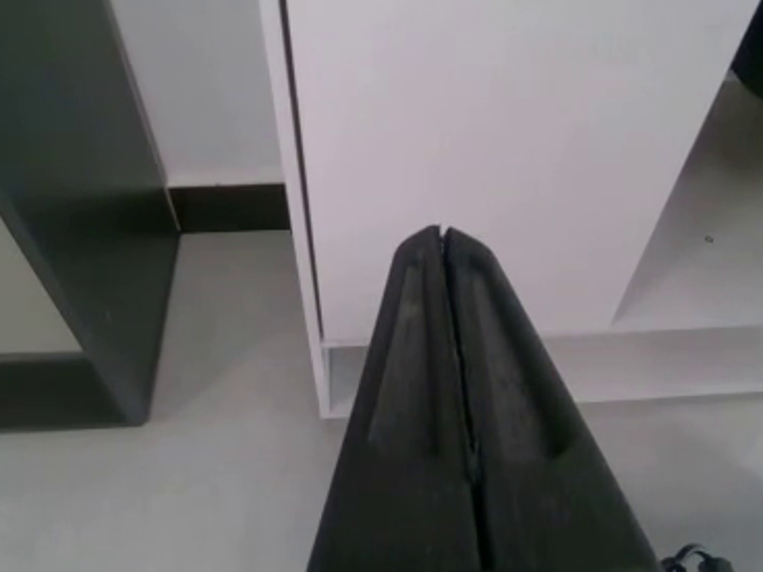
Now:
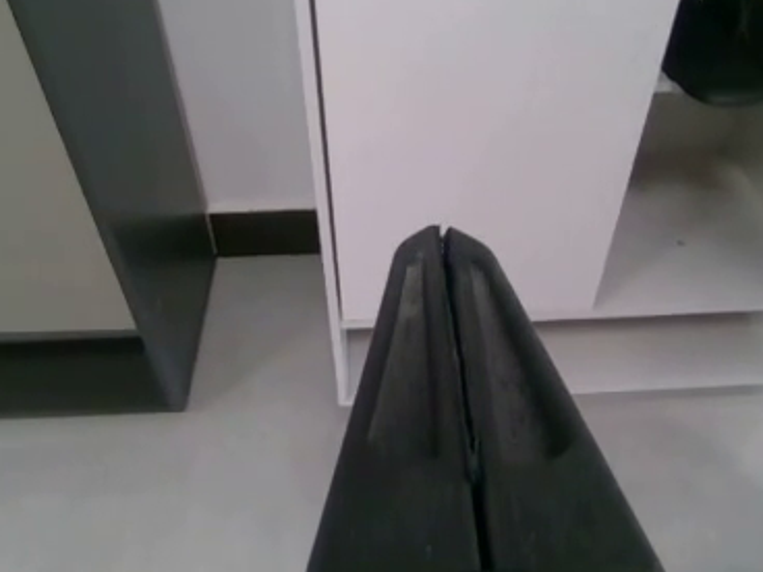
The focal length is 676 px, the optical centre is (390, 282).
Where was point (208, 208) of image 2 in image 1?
[167, 181]
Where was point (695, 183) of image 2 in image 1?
[725, 164]
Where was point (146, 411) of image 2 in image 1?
[97, 426]
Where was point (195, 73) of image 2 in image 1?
[146, 28]
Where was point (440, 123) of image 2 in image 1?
[449, 128]
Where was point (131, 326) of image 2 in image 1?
[77, 344]
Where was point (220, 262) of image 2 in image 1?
[185, 239]
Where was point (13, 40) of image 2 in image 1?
out of view
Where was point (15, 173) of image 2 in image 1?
out of view
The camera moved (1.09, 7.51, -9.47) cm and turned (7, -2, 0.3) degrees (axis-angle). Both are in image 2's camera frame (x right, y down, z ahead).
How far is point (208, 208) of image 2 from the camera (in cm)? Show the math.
Same point in image 1: (167, 181)
Lens distortion: small
Without the rotation = (167, 181) rotated by (-7, 2, -0.3) degrees = (195, 266)
Disparity in y = 266 - 208 = 58 px
Pixels from centre = 266 - 282 = -16 px
Depth = (focal length * move down - pixels from centre * move ahead) / disparity = (676 * 7.51 - (-16) * (-9.47)) / 58 = (5076.76 - 151.52) / 58 = 4925.24 / 58 = 84.9 cm
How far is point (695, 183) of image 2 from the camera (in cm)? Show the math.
Same point in image 1: (725, 164)
Lens distortion: small
Without the rotation = (725, 164) rotated by (-7, 2, -0.3) degrees = (750, 245)
Disparity in y = 245 - 183 = 62 px
Pixels from centre = 245 - 282 = -37 px
Depth = (focal length * move down - pixels from centre * move ahead) / disparity = (676 * 7.51 - (-37) * (-9.47)) / 62 = (5076.76 - 350.39) / 62 = 4726.37 / 62 = 76.2 cm
